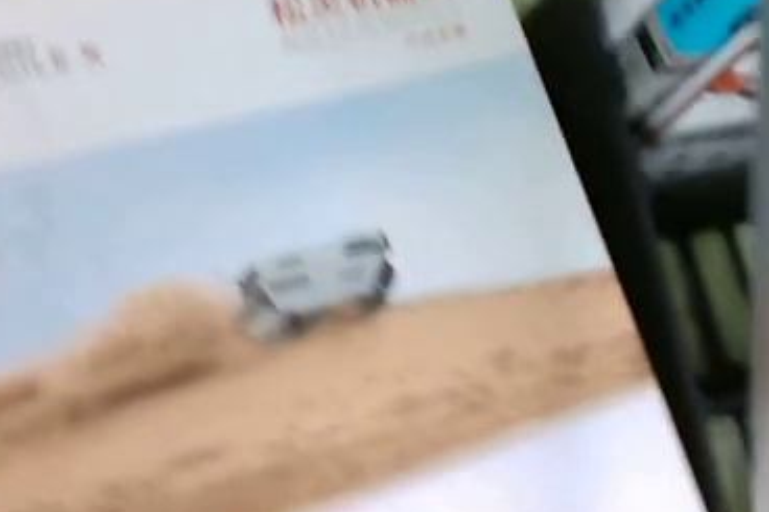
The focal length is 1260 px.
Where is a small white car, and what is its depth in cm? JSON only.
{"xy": [293, 289], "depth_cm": 39.7}
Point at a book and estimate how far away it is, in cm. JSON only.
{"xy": [283, 362], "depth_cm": 39.0}
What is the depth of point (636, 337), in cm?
43.7
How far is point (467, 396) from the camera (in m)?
0.41
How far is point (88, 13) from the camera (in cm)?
39.5
